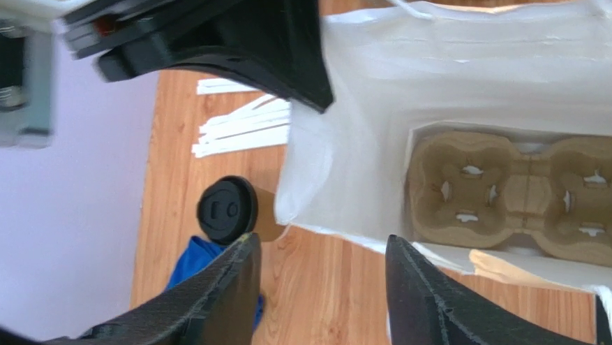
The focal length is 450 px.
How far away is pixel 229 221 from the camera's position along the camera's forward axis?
54.0 cm

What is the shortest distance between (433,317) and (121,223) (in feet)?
2.606

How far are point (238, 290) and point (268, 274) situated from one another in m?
0.525

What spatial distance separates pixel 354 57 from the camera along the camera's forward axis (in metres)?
0.277

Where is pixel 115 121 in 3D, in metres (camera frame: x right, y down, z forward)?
(-0.328, -0.086, 0.798)

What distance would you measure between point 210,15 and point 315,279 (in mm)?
449

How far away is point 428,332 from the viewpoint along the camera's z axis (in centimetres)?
8.6

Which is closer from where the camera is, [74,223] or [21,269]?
[21,269]

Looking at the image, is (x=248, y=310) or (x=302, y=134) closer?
(x=248, y=310)

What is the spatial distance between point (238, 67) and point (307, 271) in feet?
1.350

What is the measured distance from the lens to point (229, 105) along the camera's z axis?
0.734 metres

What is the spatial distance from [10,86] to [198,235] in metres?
0.603

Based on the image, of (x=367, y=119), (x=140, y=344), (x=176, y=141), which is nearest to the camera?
(x=140, y=344)

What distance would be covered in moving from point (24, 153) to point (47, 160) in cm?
3.3

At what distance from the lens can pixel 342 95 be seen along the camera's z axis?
0.915 ft

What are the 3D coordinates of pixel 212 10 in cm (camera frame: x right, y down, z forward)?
(-3.5, -6.1, 17.6)

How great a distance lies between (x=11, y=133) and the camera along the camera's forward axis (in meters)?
0.138

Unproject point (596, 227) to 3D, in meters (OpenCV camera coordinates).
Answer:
(0.240, 0.045, 0.360)

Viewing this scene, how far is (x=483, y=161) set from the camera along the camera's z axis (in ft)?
1.287

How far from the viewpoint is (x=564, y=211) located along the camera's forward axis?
0.379m

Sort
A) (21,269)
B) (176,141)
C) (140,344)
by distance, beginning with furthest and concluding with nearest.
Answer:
(176,141)
(21,269)
(140,344)

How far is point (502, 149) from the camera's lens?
0.387 m

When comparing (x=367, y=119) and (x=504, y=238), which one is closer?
(x=367, y=119)
